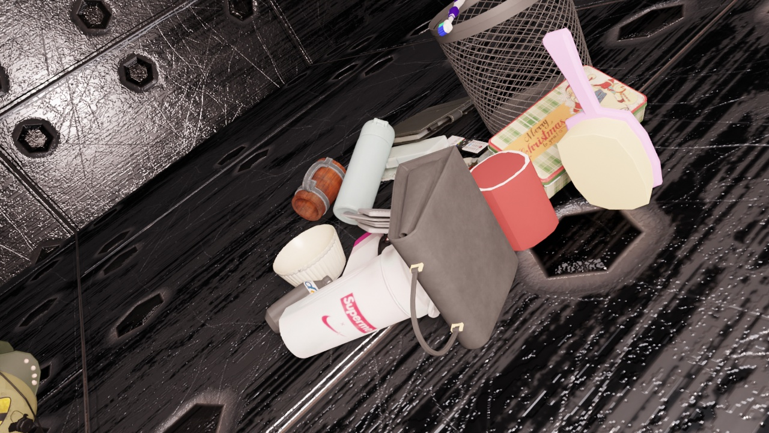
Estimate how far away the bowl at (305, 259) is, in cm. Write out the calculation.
Edge pixels: (273, 262), (346, 261)
Actual size parallel to the image plane: about 11.6 cm
Size in pixels = sqrt((346 - 273)^2 + (262 - 261)^2) = 73 px
Focal length: about 550 px
Depth = focal length * actual size / size in pixels = 550 * 11.6 / 73 = 87.4 cm
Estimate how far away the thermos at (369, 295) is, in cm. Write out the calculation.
Edge pixels: (287, 349), (411, 274)
Actual size parallel to the image plane: about 18.2 cm
Size in pixels = sqrt((411 - 287)^2 + (349 - 274)^2) = 145 px
Depth = focal length * actual size / size in pixels = 550 * 18.2 / 145 = 69.0 cm
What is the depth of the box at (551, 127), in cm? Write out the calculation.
Edge pixels: (541, 181), (644, 94)
Actual size parallel to the image plane: about 18.9 cm
Size in pixels = sqrt((644 - 541)^2 + (181 - 94)^2) = 135 px
Depth = focal length * actual size / size in pixels = 550 * 18.9 / 135 = 77.0 cm
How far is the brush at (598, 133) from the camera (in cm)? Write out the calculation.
Edge pixels: (547, 33), (634, 208)
Actual size parallel to the image plane: about 21.4 cm
Size in pixels = sqrt((634 - 547)^2 + (208 - 33)^2) = 195 px
Depth = focal length * actual size / size in pixels = 550 * 21.4 / 195 = 60.4 cm
